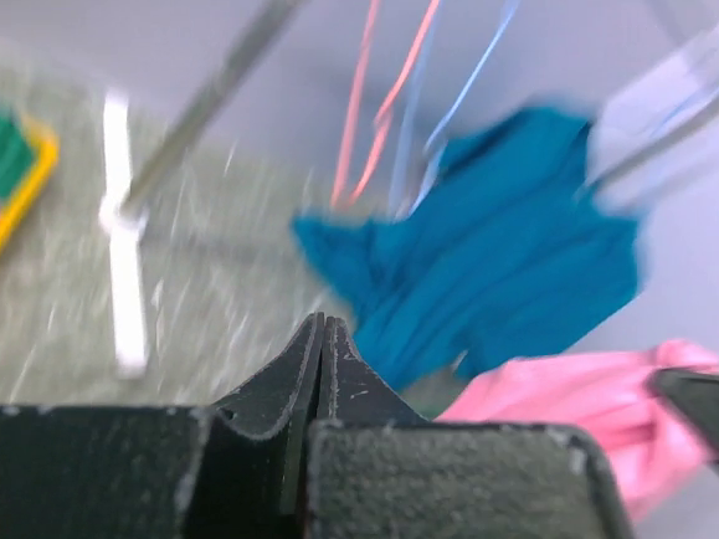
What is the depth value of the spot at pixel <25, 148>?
about 0.465 metres
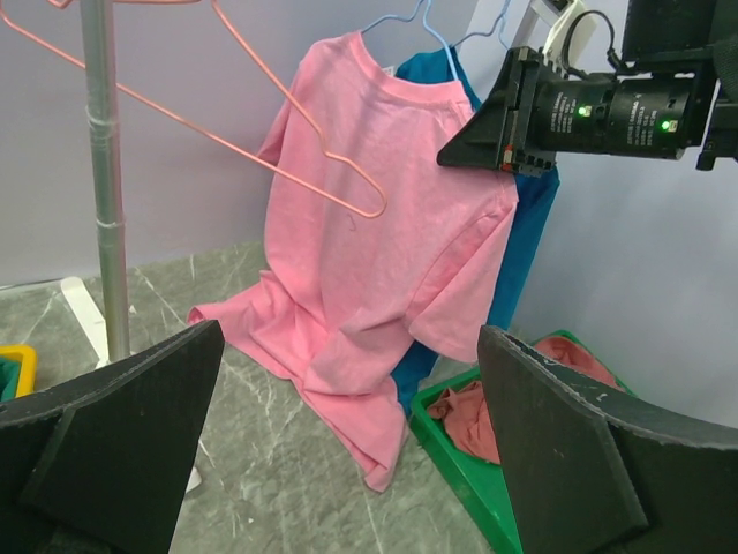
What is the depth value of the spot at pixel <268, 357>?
about 0.665 metres
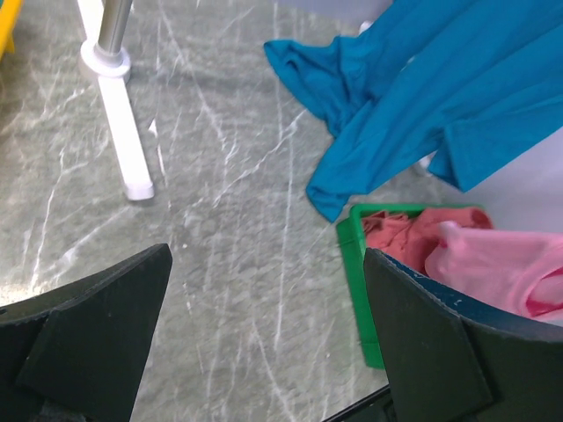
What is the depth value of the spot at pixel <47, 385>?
about 0.072 metres
